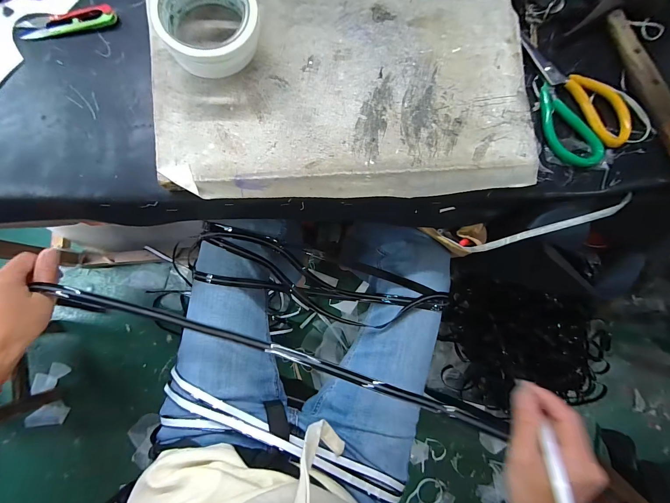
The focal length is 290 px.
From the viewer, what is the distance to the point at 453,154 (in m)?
0.32

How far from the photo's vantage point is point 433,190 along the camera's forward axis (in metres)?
0.33

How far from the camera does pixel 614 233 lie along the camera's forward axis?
51.9 cm

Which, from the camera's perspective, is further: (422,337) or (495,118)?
(422,337)

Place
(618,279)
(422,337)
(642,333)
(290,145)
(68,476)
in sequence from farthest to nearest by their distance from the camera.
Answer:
(642,333)
(68,476)
(618,279)
(422,337)
(290,145)

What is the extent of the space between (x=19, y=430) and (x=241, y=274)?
1.13 metres

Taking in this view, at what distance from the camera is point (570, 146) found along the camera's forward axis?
0.35m

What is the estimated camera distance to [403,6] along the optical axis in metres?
0.33

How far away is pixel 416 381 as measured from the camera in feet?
1.34

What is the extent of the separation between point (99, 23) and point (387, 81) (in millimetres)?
324

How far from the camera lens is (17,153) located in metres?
0.31

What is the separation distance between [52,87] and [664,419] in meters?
1.77

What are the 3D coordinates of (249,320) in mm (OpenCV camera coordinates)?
(-123, 99, 426)

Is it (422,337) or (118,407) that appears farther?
(118,407)

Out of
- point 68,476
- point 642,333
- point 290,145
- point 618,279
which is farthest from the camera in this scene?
point 642,333

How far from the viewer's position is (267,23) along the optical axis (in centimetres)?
31.3

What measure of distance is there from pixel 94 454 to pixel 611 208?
4.616 feet

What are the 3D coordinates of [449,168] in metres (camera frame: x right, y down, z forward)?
(0.122, -0.088, 0.313)

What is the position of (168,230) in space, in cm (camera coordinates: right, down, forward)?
(-47.3, -6.0, 83.8)

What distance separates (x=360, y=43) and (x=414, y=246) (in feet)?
0.90

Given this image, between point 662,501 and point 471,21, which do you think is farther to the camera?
point 662,501

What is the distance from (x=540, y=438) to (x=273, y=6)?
500mm

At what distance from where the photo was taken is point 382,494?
385mm
